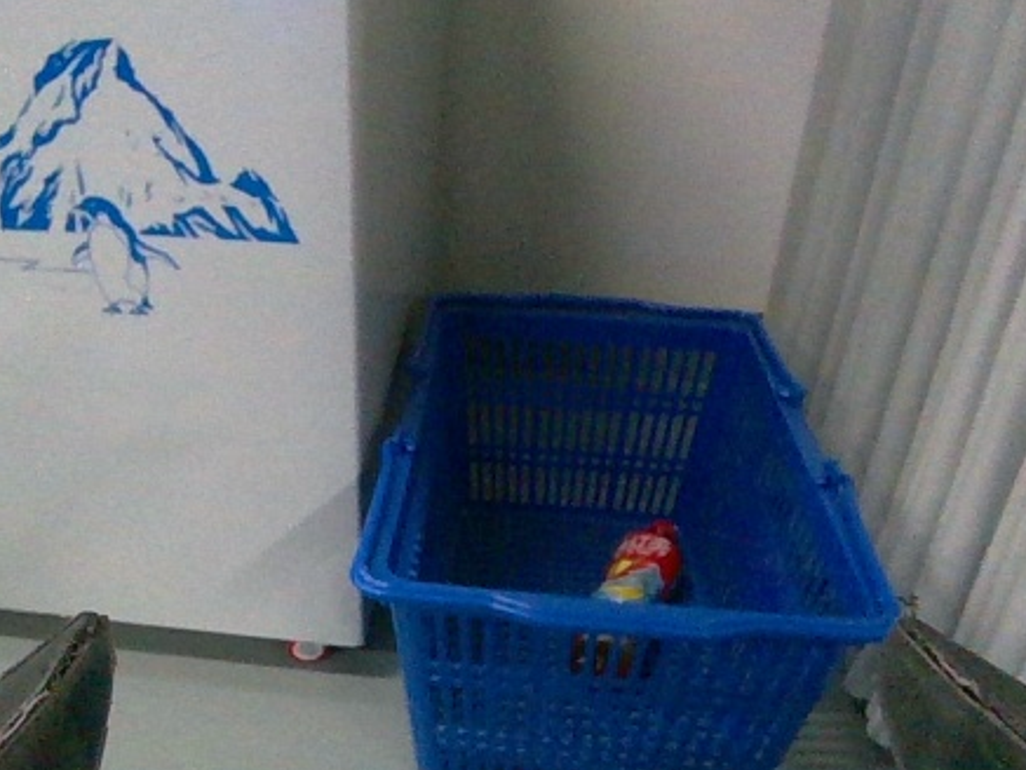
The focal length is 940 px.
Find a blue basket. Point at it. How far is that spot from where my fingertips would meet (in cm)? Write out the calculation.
Where the fingertips would meet: pixel (485, 650), depth ≈ 10.0 cm
Blue basket: pixel (602, 721), depth ≈ 68.2 cm
Ahead = object depth − fingertip depth = 68.2 − 10.0 = 58.2 cm
Right of the fingertips ≈ 13.1 cm
Down from the fingertips ≈ 18.3 cm
Straight-line distance = √(ahead² + right² + down²) = √(58.2² + 13.1² + 18.3²) = 62.4 cm
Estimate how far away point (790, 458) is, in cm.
71.8
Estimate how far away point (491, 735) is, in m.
0.706
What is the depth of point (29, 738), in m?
0.082
